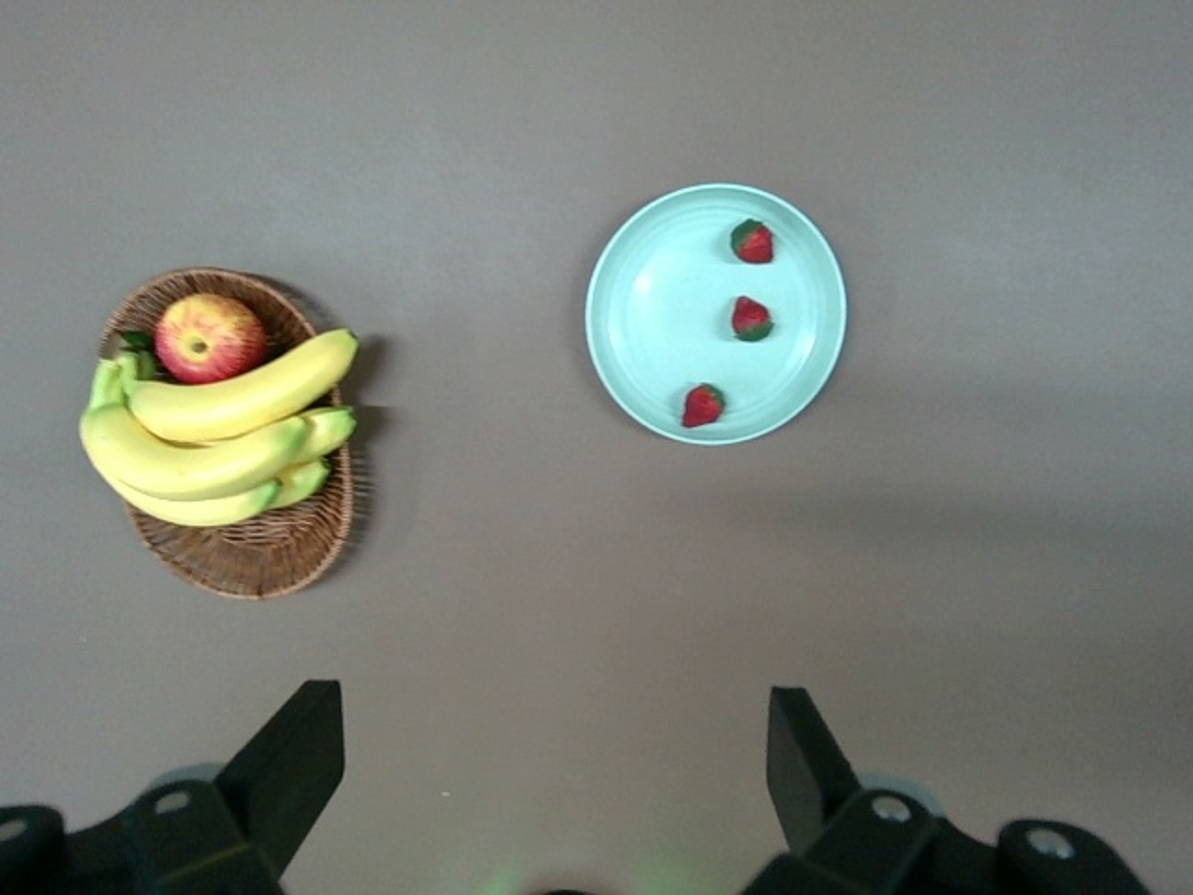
width of the mint-green plate at (668, 278) in scene: 0.198 meters.
which farther the red-yellow apple at (209, 340) vs the basket at (267, 558): The basket.
dist the mint-green plate at (668, 278) to the red-yellow apple at (209, 340): 0.351 meters.
